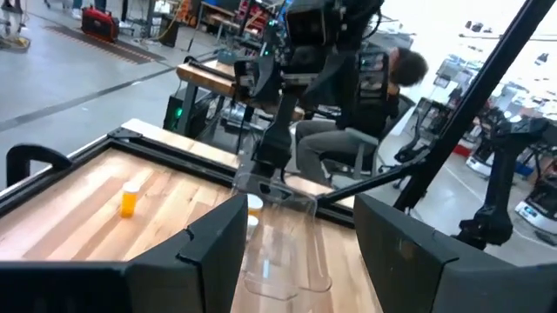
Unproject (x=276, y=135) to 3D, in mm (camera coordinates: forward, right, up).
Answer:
(653, -9, 54)

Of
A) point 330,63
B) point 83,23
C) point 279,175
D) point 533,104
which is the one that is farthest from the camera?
point 83,23

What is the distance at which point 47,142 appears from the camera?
2034 mm

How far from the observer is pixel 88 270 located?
35mm

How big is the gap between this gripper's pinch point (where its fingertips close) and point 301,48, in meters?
0.301

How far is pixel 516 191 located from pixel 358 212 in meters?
6.262

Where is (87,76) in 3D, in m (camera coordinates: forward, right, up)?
(3.273, -2.263, 0.960)

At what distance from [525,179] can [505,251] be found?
295.0 cm

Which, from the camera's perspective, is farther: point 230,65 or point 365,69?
point 230,65

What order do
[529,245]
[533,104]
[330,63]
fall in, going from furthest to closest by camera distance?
[533,104] > [529,245] > [330,63]

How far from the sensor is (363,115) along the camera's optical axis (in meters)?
0.357

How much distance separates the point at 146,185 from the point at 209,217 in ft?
1.927

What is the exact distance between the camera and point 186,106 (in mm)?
1917

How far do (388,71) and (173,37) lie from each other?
5.759 meters

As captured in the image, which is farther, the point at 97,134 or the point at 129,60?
the point at 129,60

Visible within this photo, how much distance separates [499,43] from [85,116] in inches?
115.65

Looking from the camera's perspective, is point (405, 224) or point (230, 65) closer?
point (405, 224)

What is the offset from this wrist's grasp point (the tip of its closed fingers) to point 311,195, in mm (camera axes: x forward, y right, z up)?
(574, 65, -69)

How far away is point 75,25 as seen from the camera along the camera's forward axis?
4811 millimetres

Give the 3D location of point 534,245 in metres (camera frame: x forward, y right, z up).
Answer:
(3.524, 3.218, -1.101)

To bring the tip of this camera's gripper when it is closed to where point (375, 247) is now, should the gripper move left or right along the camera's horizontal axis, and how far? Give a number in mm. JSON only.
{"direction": "right", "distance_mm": 20}

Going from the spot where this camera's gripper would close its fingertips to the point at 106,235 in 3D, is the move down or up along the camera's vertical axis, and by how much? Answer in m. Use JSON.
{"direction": "down", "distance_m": 0.106}

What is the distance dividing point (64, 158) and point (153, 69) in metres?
4.425

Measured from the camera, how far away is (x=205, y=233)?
71mm

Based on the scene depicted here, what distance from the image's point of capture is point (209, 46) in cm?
522.4

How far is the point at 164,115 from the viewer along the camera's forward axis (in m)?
3.133

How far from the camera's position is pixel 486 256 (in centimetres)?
6.3
